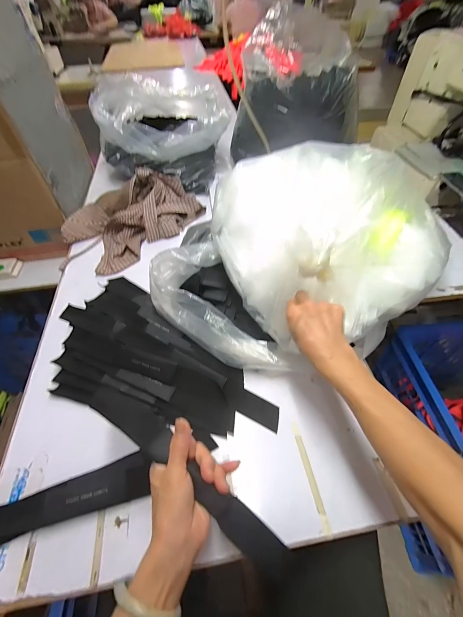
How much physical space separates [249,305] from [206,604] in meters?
0.420

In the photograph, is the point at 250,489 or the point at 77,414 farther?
the point at 77,414

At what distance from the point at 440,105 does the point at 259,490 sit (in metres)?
1.131

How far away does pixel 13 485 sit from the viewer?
397mm

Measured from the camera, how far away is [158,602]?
0.257m

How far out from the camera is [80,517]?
37.7 centimetres

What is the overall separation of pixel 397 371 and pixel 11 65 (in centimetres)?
129.0

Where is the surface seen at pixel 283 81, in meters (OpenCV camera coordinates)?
(0.141, -0.612, 0.749)

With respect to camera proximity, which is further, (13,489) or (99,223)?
(99,223)

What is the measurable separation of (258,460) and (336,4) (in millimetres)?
2658

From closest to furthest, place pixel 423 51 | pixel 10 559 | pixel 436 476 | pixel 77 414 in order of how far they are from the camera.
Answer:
pixel 436 476 < pixel 10 559 < pixel 77 414 < pixel 423 51

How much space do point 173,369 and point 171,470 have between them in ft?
0.629

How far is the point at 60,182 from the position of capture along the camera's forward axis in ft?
2.411

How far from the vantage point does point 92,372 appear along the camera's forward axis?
1.583 ft

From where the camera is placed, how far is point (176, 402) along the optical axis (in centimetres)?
45.4

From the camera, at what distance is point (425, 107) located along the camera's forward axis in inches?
34.61

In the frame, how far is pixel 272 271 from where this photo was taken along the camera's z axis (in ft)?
1.457

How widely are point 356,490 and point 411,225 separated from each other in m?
0.417

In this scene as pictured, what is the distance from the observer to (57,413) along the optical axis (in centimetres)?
46.4

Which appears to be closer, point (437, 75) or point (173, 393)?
point (173, 393)

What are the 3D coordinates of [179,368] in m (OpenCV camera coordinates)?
(-0.087, 0.101, 0.466)

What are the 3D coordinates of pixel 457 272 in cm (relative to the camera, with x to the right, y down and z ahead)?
(51.2, -8.1, 63.0)

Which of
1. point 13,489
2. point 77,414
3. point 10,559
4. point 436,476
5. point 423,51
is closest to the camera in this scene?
point 436,476
